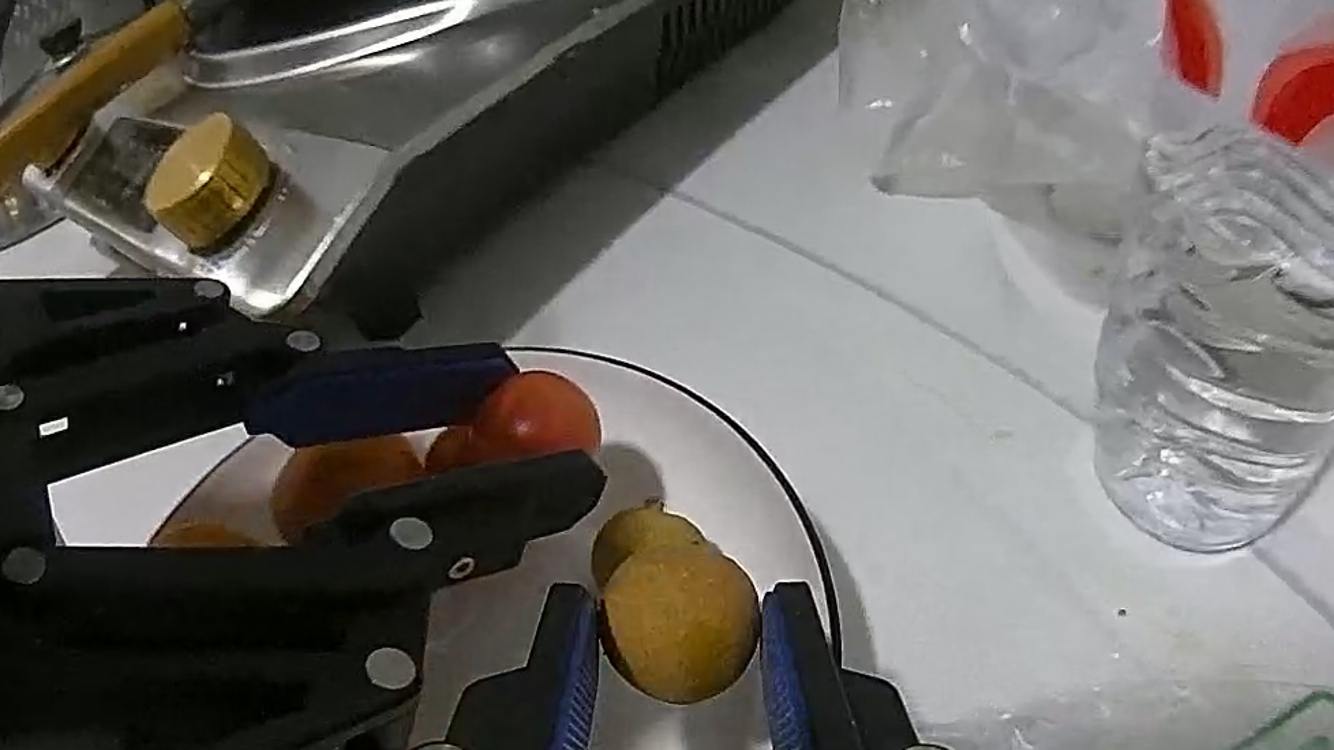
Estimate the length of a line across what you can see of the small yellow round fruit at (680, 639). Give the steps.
True span: about 2.9 cm
Edge pixels: (677, 544), (683, 705)
Apparent span = sqrt((683 - 677)^2 + (705 - 544)^2) = 161 px
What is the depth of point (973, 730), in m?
0.158
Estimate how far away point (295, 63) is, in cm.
28.2
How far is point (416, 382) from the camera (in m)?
0.166
